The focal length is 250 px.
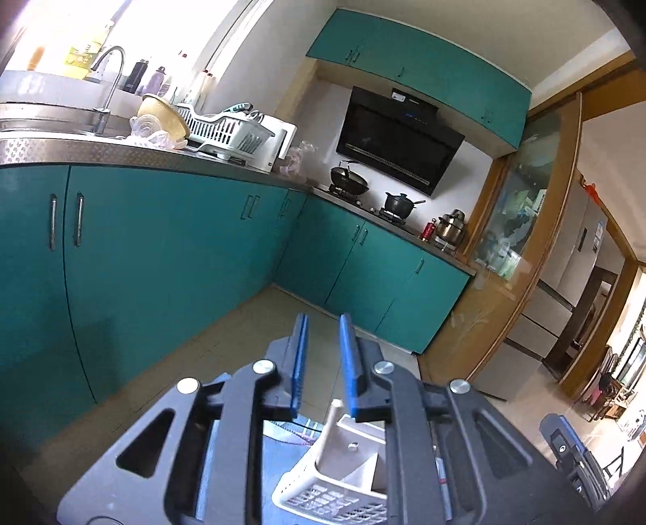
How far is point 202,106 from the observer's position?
1.025 m

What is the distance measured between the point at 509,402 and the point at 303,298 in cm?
213.8

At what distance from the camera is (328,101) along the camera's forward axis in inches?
77.20

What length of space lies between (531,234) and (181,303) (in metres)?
1.719

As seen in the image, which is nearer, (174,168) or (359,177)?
(174,168)

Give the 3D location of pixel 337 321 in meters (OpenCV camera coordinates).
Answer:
(0.099, 0.473, 1.777)

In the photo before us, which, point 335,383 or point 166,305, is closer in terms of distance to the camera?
point 166,305

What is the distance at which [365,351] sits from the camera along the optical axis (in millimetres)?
90

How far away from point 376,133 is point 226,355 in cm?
183.4

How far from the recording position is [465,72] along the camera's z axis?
128.5 cm

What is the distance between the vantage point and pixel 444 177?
193.8 centimetres

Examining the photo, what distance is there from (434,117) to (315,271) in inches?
59.94

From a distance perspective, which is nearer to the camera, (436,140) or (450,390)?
(450,390)

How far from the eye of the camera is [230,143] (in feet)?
2.572

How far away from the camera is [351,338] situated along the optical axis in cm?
9.7

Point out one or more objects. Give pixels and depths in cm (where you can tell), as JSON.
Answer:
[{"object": "pale utensil handle", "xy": [329, 428], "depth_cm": 20.7}, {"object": "white slotted utensil caddy", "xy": [343, 481]}]

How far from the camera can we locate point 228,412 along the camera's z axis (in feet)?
0.190

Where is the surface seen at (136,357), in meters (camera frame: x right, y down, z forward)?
(-0.618, 0.333, 0.597)
